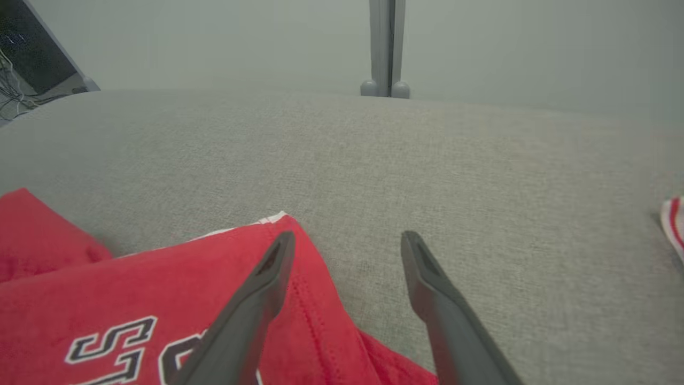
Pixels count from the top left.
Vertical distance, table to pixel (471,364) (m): 0.063
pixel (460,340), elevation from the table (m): 0.061
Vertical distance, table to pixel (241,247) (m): 0.024
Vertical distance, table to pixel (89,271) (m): 0.040
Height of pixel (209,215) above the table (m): 0.000
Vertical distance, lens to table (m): 0.133
